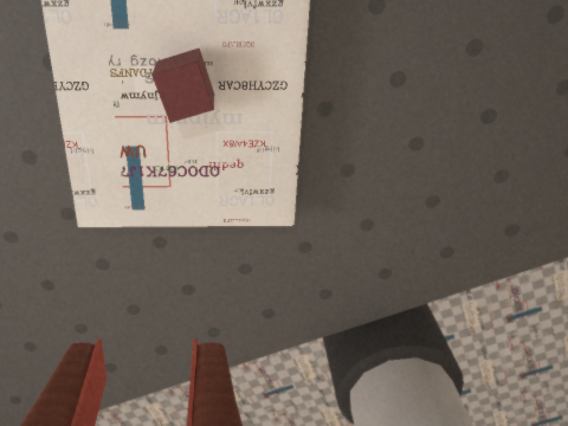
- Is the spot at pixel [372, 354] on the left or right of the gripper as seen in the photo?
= right
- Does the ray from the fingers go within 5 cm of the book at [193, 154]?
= yes
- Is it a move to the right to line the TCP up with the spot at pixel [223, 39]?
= yes
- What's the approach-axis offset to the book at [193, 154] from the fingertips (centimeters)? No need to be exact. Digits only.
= 17
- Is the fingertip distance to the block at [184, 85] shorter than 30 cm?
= yes
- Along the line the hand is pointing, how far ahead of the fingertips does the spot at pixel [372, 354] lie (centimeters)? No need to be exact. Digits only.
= 18
